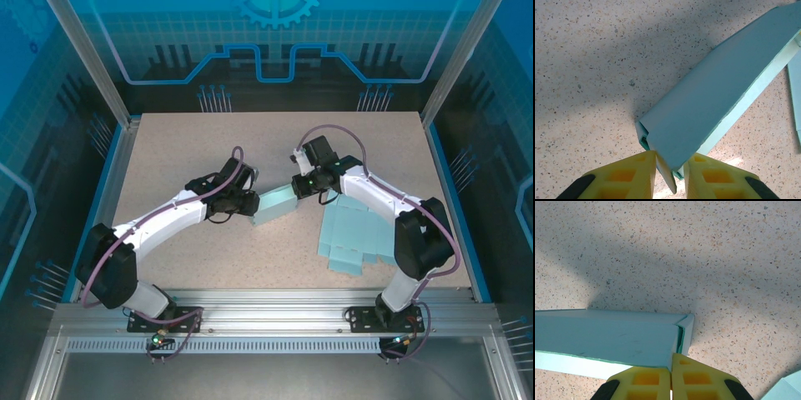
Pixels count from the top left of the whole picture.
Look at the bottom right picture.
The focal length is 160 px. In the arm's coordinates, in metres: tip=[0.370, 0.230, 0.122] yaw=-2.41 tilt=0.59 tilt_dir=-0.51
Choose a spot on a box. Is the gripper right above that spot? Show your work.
Box: pixel (609, 336)
Going straight down, the gripper lands at: (687, 341)
Offset right in the picture ≈ -0.041 m
Offset up in the picture ≈ 0.014 m
Picture right, in the arm's axes = (cos(yaw), sin(yaw)) = (cos(-2.41), sin(-2.41)) = (-0.744, -0.668)
Picture up, in the arm's axes = (-sin(yaw), cos(yaw)) = (0.668, -0.744)
Move = offset right · picture right + offset up · picture up = -0.041 · (-0.744, -0.668) + 0.014 · (0.668, -0.744) = (0.040, 0.017) m
Goal = tip + move = (0.370, 0.230) + (0.040, 0.017) = (0.410, 0.247) m
Length of the move = √(0.040² + 0.017²) = 0.043 m
Lined up (within 0.02 m)? 0.043 ≥ 0.02, so no
